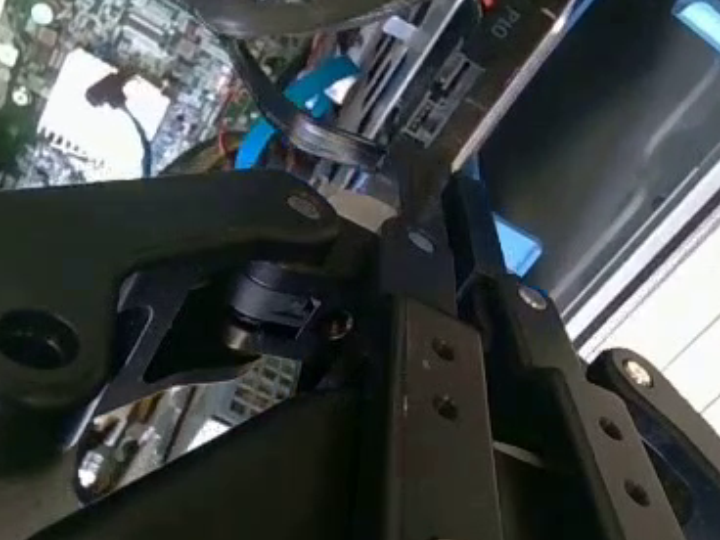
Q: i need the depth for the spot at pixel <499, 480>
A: 0.090 m
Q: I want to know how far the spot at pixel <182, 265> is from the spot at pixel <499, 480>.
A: 0.045 m
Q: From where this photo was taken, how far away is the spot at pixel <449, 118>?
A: 0.189 m
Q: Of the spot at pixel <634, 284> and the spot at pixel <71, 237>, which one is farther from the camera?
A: the spot at pixel <634, 284>
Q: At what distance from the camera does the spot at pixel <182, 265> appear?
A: 0.094 m
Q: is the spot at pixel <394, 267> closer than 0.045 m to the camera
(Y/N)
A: N
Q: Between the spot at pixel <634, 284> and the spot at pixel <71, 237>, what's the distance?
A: 0.147 m
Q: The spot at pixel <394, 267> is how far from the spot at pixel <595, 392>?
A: 0.032 m
